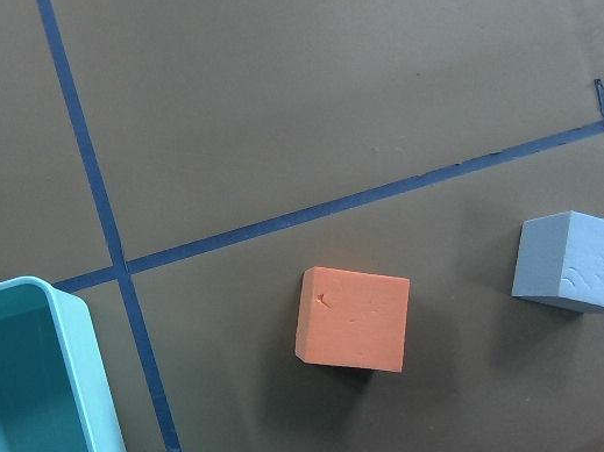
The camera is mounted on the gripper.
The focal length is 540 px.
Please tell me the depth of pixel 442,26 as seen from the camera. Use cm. Approx. 44.2 centimeters
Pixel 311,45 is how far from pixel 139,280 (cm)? Approx. 22.1 centimeters
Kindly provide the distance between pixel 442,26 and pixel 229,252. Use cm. Approx. 24.8 centimeters
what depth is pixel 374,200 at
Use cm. Approx. 41.5 centimeters
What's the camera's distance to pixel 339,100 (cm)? Approx. 42.1 centimeters
